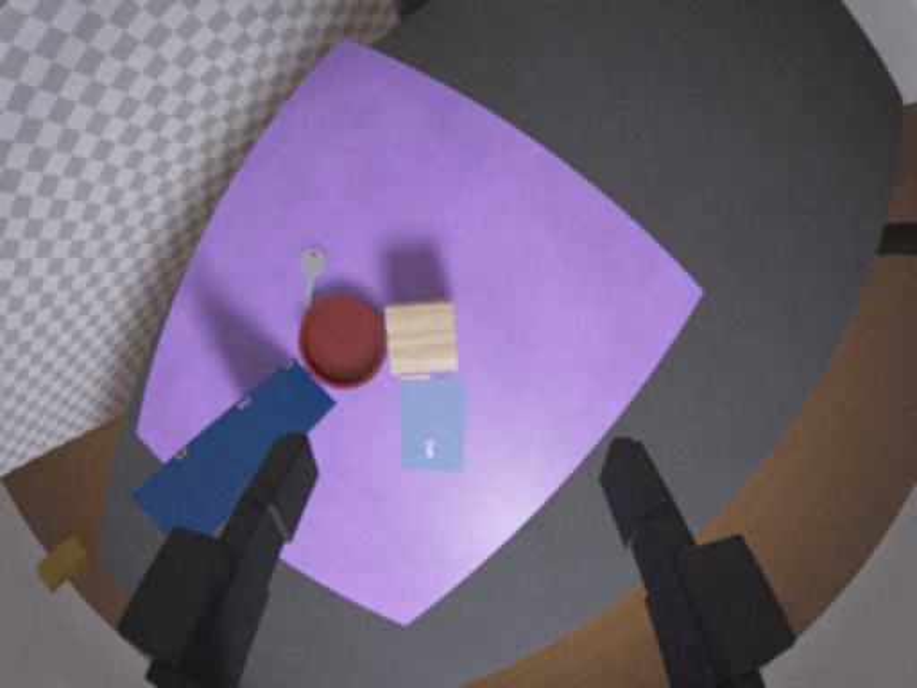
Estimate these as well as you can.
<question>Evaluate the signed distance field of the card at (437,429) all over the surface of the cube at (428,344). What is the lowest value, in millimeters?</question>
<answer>13</answer>
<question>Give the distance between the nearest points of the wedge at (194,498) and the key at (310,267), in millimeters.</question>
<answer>44</answer>
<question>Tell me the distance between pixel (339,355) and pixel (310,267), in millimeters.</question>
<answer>75</answer>
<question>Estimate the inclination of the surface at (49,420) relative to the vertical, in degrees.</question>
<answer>0</answer>
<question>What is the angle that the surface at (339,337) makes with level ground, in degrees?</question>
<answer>0</answer>
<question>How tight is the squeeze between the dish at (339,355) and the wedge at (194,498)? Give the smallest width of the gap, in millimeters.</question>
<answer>8</answer>
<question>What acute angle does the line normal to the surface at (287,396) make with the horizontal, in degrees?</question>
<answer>27</answer>
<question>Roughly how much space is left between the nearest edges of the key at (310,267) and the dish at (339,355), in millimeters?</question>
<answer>5</answer>
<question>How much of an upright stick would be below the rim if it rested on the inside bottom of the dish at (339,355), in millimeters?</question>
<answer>10</answer>
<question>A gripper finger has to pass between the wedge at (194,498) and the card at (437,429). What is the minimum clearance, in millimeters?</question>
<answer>53</answer>
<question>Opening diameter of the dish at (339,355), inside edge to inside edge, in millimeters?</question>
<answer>66</answer>
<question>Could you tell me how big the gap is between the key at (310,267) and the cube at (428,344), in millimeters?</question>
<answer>66</answer>
